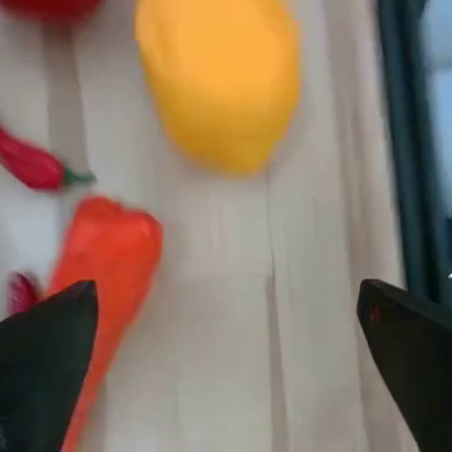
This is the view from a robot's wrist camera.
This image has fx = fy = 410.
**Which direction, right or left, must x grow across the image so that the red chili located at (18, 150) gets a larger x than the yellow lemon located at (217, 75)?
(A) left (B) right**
A

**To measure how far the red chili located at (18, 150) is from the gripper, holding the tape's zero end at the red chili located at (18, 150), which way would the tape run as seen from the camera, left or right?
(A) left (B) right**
B

